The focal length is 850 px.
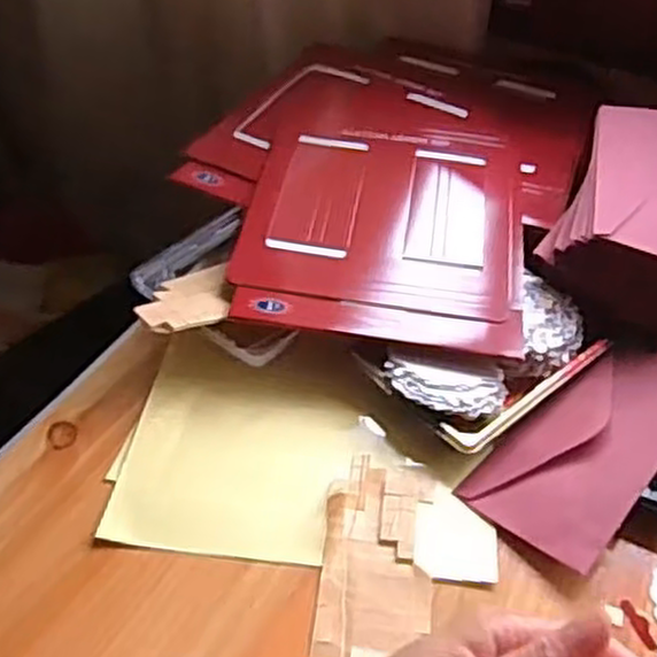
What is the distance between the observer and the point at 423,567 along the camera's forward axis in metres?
0.477

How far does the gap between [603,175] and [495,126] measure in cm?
14.7

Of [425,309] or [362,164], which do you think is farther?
[362,164]

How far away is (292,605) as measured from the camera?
18.15 inches

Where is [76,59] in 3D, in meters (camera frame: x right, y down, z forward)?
(-0.319, -0.345, 1.084)

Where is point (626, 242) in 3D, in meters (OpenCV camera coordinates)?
(0.204, -0.059, 0.562)

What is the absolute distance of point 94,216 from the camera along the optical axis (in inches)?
48.12

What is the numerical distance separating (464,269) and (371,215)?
0.277 feet

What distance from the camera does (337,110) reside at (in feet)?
2.392

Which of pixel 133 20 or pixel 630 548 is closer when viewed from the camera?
pixel 630 548

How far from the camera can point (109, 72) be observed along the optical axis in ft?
3.567

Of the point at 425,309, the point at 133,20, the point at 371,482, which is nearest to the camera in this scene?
the point at 371,482

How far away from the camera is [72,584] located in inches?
18.47

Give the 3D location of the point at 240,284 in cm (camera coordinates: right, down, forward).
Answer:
(-5.8, -3.1, 57.3)

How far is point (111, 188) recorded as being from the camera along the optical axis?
1188 millimetres

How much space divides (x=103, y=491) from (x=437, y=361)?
0.218 metres

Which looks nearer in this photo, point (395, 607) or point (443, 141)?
point (395, 607)

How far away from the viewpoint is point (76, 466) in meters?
0.522

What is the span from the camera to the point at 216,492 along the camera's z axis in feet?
1.680

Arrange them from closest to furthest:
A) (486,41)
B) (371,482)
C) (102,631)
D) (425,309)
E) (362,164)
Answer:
(102,631) < (371,482) < (425,309) < (362,164) < (486,41)

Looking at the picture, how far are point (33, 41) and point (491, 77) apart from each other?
61.6 centimetres

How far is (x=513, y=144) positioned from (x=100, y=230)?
2.323 ft

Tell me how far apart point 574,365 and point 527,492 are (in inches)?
4.12
